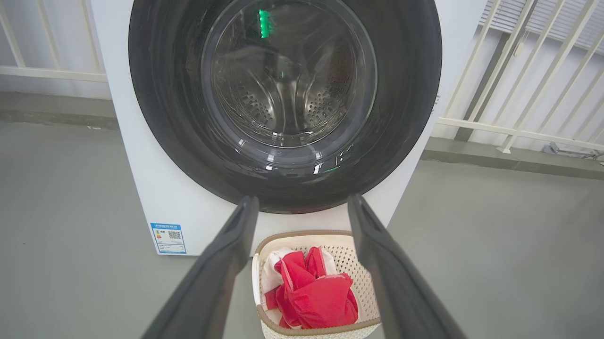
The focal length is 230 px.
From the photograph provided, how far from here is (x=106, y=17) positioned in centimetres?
29.8

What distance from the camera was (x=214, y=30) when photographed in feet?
1.071

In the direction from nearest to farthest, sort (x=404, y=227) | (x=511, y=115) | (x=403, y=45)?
(x=403, y=45), (x=404, y=227), (x=511, y=115)

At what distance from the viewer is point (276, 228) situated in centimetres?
54.8

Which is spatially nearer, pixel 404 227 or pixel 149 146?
pixel 149 146

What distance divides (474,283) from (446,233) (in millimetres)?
200

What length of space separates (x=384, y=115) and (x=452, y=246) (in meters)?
0.650

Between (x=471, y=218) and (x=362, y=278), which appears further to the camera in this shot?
(x=471, y=218)

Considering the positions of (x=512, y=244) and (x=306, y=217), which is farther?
(x=512, y=244)

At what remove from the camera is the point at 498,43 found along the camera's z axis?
3.901 ft

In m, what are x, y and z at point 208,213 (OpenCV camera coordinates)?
(-0.207, 0.114, 0.517)

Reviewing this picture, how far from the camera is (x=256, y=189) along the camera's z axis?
1.479 ft

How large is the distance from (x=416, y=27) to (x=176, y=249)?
2.157 ft

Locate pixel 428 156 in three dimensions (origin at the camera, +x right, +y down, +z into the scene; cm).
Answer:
(74.2, -3.8, 132.7)

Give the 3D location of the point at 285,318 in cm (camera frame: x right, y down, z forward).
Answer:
(-3.0, 30.8, 44.7)

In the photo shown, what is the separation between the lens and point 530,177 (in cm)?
141.6

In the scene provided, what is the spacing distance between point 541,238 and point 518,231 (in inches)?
4.32

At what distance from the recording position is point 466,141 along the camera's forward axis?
147.7 cm

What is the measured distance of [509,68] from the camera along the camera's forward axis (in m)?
1.261

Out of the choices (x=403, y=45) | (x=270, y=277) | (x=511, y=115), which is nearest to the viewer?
(x=403, y=45)

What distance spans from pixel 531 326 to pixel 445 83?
71.3 cm

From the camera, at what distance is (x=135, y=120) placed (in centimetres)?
38.2

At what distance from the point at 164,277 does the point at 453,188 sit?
1256mm
